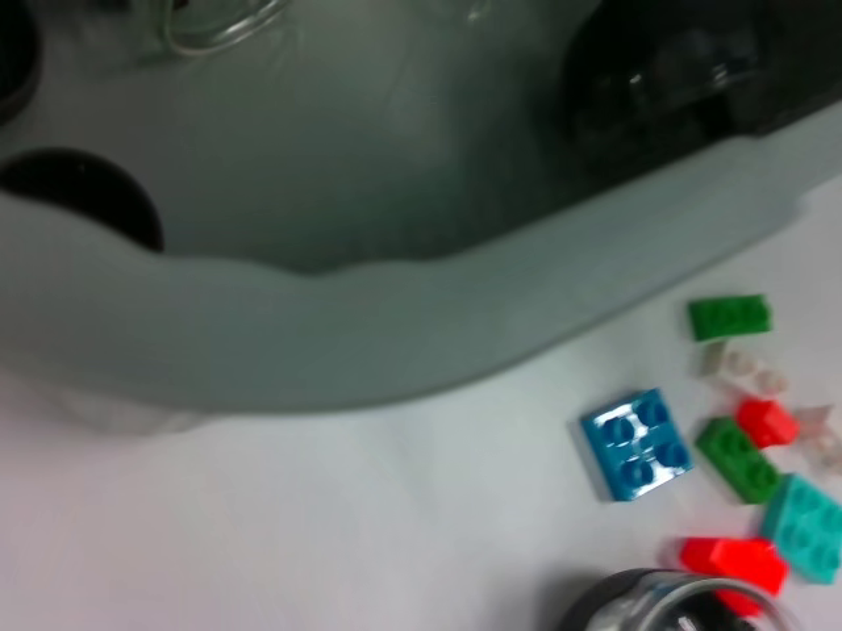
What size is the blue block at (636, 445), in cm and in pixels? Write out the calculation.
Actual span ≈ 3.1 cm
Endpoints: (615, 403), (657, 486)
Span in the image = √((657 − 615)² + (486 − 403)²) = 93 px
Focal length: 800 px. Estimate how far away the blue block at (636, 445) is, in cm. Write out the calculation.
Distance = focal length × actual span / span in the image = 800 × 3.1 / 93 = 26.7 cm
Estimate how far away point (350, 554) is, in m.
0.243
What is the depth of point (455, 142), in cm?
28.8
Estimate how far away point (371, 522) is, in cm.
24.8
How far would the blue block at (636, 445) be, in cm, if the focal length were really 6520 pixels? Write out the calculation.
Distance = focal length × actual span / span in the image = 6520 × 3.1 / 93 = 217.3 cm
